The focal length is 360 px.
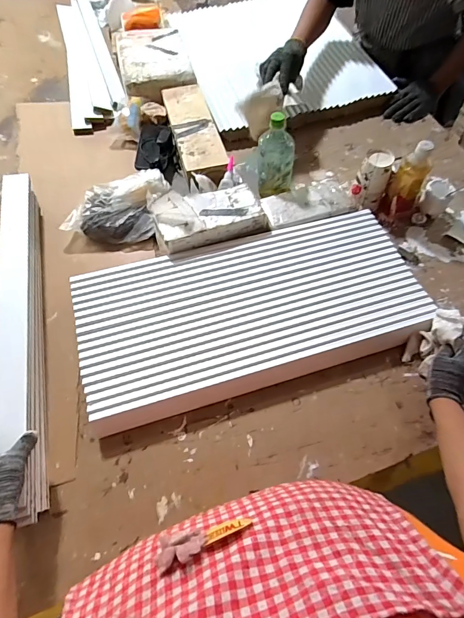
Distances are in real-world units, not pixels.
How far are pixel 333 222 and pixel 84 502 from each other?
71.9 cm

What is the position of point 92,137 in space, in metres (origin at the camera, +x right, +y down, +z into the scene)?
(-0.391, -0.484, 1.017)

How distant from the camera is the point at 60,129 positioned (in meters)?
1.023

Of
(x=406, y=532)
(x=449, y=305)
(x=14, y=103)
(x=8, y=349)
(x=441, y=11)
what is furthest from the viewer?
(x=14, y=103)

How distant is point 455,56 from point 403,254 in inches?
29.30

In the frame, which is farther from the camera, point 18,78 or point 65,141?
point 18,78

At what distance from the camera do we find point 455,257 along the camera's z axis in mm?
804

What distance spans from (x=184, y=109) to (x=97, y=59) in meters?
0.459

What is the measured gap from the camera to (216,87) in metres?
1.051

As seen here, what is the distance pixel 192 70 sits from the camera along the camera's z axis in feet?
3.514

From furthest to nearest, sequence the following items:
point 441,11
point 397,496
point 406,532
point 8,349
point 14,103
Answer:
point 397,496 → point 14,103 → point 441,11 → point 8,349 → point 406,532

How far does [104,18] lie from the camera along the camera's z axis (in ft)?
4.400

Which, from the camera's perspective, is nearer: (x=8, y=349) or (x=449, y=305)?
(x=8, y=349)

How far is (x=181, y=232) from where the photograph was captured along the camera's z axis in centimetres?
73.3

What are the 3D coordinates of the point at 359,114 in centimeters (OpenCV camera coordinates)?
(38.0, -57.8, 104.9)

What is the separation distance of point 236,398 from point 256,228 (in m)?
0.360

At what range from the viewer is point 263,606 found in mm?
205

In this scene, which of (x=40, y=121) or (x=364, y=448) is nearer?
(x=364, y=448)

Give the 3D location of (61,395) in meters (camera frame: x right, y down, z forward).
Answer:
(-0.301, 0.153, 0.651)

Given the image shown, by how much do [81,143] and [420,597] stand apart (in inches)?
44.93

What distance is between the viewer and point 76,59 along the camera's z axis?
1.183 meters

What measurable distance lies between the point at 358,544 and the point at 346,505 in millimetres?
35

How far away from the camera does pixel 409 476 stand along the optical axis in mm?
1405
